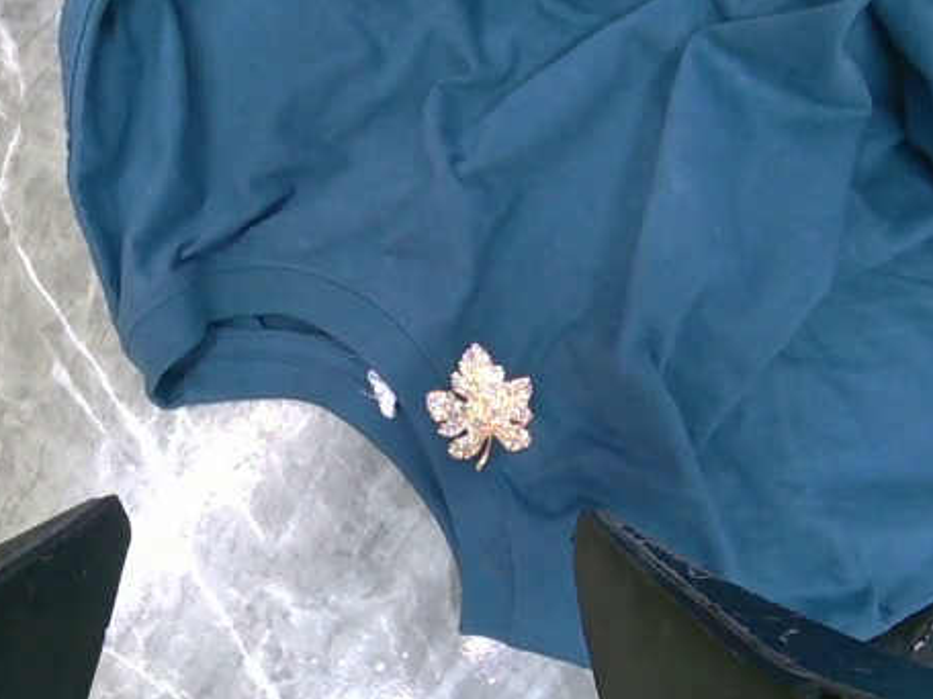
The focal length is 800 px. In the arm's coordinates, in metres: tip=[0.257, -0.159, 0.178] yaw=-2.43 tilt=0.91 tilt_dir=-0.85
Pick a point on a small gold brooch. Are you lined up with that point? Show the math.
Small gold brooch: pixel (487, 407)
Spot straight below the gripper: (372, 486)
Offset right in the image ≈ 0.044 m
Offset up in the image ≈ 0.031 m
Image right, in the arm's axes = (cos(yaw), sin(yaw)) = (cos(-2.43), sin(-2.43)) = (-0.757, -0.653)
Image up, in the arm's axes = (-sin(yaw), cos(yaw)) = (0.653, -0.757)
Move = offset right × image right + offset up × image up = 0.044 × (-0.757, -0.653) + 0.031 × (0.653, -0.757) = (-0.013, -0.052) m
Goal = tip + move = (0.257, -0.159) + (-0.013, -0.052) = (0.244, -0.211) m
Length of the move = √((-0.013)² + (-0.052)²) = 0.054 m
Lined up (within 0.02 m)? 0.054 ≥ 0.02, so no
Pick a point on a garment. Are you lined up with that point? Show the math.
Garment: pixel (711, 178)
Spot straight below the gripper: (372, 486)
Offset right in the image ≈ 0.113 m
Offset up in the image ≈ 0.106 m
Image right, in the arm's axes = (cos(yaw), sin(yaw)) = (cos(-2.43), sin(-2.43)) = (-0.757, -0.653)
Image up, in the arm's axes = (-sin(yaw), cos(yaw)) = (0.653, -0.757)
Move = offset right × image right + offset up × image up = 0.113 × (-0.757, -0.653) + 0.106 × (0.653, -0.757) = (-0.016, -0.154) m
Goal = tip + move = (0.257, -0.159) + (-0.016, -0.154) = (0.241, -0.313) m
Length of the move = √((-0.016)² + (-0.154)²) = 0.155 m
Lined up (within 0.02 m)? 0.155 ≥ 0.02, so no
